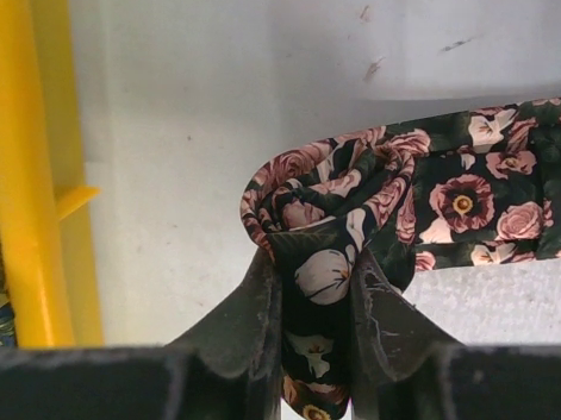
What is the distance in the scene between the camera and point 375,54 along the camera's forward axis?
0.600 feet

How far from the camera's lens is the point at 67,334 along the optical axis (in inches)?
6.58

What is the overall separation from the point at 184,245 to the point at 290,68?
0.276 ft

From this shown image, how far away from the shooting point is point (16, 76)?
5.35 inches

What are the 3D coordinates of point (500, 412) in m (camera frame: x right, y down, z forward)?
(0.014, 0.013, 0.031)

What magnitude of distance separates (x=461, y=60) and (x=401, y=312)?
12.4cm

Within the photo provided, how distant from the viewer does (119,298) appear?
226mm

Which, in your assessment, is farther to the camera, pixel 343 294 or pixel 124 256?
pixel 124 256

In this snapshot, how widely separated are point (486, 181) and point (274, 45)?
3.57 inches

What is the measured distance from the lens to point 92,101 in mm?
198

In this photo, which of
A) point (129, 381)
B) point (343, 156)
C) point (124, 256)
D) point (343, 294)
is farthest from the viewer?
point (124, 256)

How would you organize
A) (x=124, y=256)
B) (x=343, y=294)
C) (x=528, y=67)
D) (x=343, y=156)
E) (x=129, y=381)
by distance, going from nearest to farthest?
(x=129, y=381) < (x=343, y=294) < (x=343, y=156) < (x=528, y=67) < (x=124, y=256)

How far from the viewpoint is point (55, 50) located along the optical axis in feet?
0.573

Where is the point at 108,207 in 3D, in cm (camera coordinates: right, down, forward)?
(-6.8, -0.1, 21.2)

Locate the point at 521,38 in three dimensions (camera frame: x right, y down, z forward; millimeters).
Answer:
(88, -62, 176)

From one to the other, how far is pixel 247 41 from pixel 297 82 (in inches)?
0.91

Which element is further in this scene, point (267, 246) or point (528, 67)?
point (528, 67)

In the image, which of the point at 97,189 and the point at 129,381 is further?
the point at 97,189

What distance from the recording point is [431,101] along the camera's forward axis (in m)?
0.187

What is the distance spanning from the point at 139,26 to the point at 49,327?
0.106m

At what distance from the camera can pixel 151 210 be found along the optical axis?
21.2cm

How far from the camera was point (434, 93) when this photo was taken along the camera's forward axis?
186mm

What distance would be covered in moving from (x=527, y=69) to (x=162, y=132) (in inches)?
5.48
